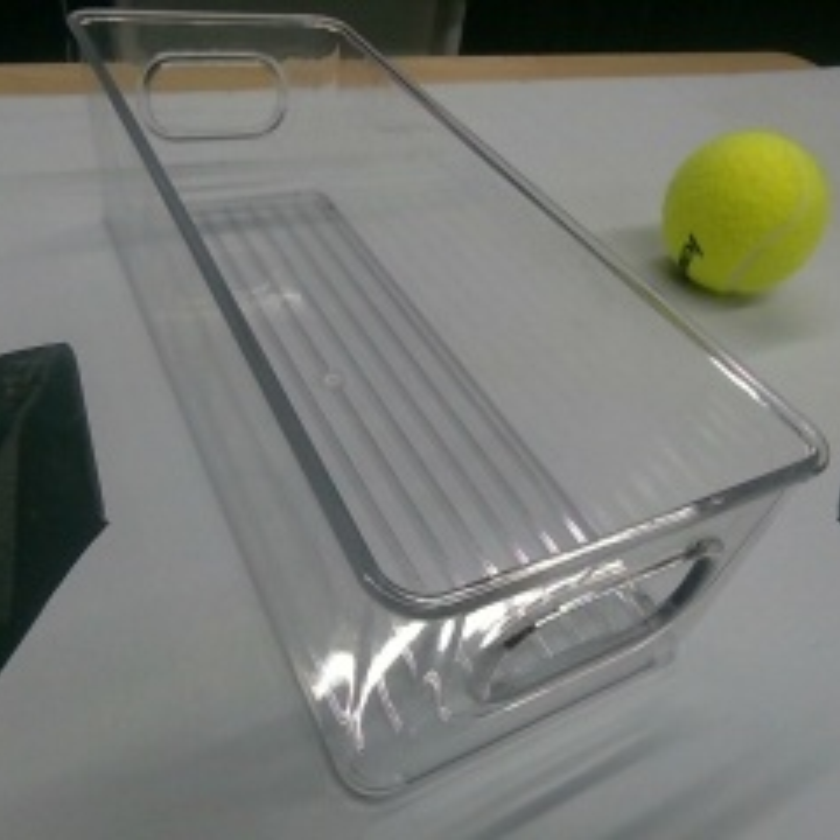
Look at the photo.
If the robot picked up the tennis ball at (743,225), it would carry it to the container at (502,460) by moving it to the left in the frame.
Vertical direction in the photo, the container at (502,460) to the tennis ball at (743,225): up.
